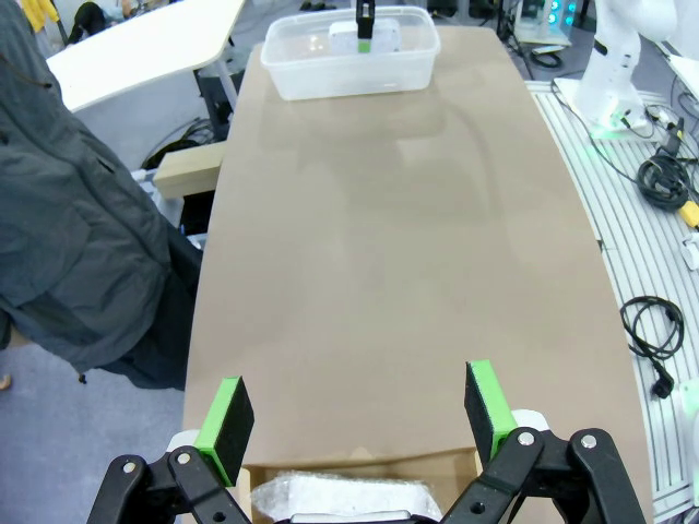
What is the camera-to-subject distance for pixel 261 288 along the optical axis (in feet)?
1.76

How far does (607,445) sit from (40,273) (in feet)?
2.07

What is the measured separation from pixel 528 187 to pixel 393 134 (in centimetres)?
24.3

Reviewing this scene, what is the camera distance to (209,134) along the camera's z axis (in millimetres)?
2038

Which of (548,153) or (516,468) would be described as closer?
(516,468)

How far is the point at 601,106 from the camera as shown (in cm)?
77.0

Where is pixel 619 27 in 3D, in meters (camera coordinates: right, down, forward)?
(0.567, -0.513, 0.593)

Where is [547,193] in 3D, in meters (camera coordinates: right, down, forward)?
(0.309, -0.119, 0.573)

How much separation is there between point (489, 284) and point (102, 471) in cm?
160.5

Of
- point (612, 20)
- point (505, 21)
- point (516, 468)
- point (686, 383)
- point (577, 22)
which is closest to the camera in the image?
point (516, 468)

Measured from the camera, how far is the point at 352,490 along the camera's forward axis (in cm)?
33.5

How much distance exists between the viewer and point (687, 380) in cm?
51.8

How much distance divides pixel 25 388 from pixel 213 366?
5.791ft

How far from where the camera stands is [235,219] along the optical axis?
0.60 meters

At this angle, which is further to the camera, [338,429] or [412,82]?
[412,82]

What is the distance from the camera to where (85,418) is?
4.377 feet

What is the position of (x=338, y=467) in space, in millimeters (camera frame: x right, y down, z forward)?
(-18, 229, 419)

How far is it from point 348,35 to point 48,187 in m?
0.56

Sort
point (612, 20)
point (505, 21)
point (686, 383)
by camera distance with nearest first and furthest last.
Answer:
point (686, 383)
point (612, 20)
point (505, 21)

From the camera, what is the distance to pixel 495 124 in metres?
0.65

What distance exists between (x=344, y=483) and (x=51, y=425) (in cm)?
174.4

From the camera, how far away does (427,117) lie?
673 millimetres

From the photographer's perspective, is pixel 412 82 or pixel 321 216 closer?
pixel 321 216
